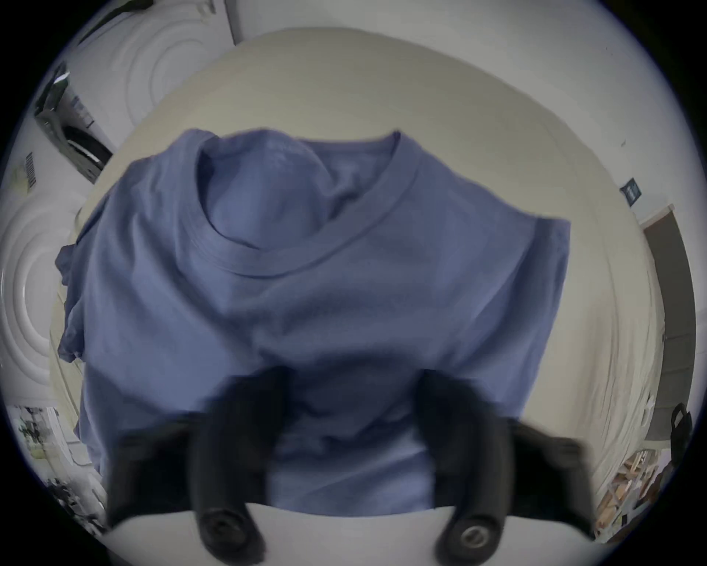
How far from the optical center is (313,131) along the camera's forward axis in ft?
0.47

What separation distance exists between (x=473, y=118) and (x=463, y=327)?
244 mm

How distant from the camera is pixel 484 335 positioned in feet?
0.48

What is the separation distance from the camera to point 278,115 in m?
0.15

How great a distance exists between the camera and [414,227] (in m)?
0.15

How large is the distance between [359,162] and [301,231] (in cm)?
7.9

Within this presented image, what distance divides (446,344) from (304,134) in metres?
0.20

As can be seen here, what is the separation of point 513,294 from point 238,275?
22.5cm

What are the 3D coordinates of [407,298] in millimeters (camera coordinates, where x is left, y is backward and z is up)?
(-36, -138, -10)

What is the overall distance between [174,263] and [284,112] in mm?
170

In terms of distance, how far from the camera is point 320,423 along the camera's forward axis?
0.12 m

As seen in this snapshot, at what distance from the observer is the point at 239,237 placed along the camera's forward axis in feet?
0.45

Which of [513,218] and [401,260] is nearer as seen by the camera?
[401,260]

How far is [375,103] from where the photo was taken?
0.16 metres

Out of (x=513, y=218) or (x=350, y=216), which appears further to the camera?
(x=513, y=218)

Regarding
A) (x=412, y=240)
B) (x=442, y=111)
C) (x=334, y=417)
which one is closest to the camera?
(x=334, y=417)

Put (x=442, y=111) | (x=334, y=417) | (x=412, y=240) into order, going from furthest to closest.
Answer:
(x=442, y=111) > (x=412, y=240) > (x=334, y=417)

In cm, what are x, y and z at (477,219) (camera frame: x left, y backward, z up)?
(-10.9, -15.8, 5.7)

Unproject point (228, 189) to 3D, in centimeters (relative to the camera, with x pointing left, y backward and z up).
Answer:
(10.2, -13.9, 7.6)

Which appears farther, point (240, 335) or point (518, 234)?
point (518, 234)

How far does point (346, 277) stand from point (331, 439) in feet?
0.37

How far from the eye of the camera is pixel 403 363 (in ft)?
0.44

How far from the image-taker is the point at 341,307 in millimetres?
134
